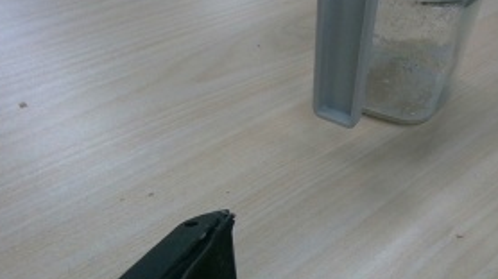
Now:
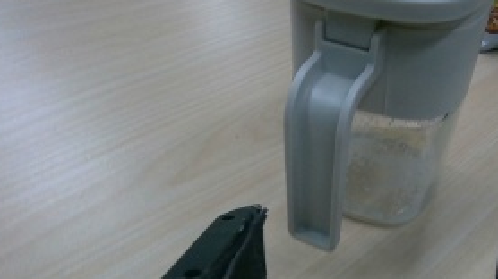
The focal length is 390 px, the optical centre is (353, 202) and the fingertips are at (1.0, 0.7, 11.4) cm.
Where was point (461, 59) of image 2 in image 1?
out of view
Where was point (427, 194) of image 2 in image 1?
[440, 97]
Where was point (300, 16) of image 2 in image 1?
out of view
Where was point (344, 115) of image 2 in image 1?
out of view
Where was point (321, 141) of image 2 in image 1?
[351, 7]
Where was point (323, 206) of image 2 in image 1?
[347, 85]
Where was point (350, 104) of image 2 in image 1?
out of view
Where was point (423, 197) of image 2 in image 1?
[437, 100]
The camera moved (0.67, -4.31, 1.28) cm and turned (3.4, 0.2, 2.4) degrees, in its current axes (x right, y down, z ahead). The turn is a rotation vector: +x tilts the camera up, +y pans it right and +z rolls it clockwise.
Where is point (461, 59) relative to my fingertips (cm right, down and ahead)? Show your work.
Same point in image 1: out of view, so can't triangulate
Estimated depth ≈ 13.8 cm
Right of the camera = (x - centre x) × depth / focal length = (461 - 353) × 13.8 / 390 = 3.8 cm
Down from the camera = (y - centre y) × depth / focal length = (59 - 202) × 13.8 / 390 = -5.1 cm
From the fingertips = (right, down, depth) - fingertips = (3.8, -5.1, 13.8) - (1.0, 0.7, 11.4) = (2.8, -5.8, 2.4) cm
Is that point where the fingertips would close? no
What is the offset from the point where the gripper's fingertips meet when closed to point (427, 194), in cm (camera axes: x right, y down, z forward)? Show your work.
Same point in image 1: (440, 97)
Lens distortion: small
Without the rotation = (440, 97) rotated by (-3.4, -0.2, -2.4) degrees = (433, 118)
Disparity in y = 118 - 194 = -76 px
Pixels from centre = 118 - 202 = -84 px
Depth = (focal length × move down - pixels from centre × move ahead) / disparity = (390 × (-4.31) - (-84) × 1.28) / (-76) = (-1680.9 - (-107.52)) / (-76) = -1573.38 / (-76) = 20.7 cm
Right of the camera = (x - centre x) × depth / focal length = (427 - 353) × 20.7 / 390 = 3.9 cm
Down from the camera = (y - centre y) × depth / focal length = (194 - 202) × 20.7 / 390 = -0.4 cm
From the fingertips = (right, down, depth) - fingertips = (3.9, -0.4, 20.7) - (1.0, 0.7, 11.4) = (2.9, -1.1, 9.3) cm
Is that point where the fingertips would close? no
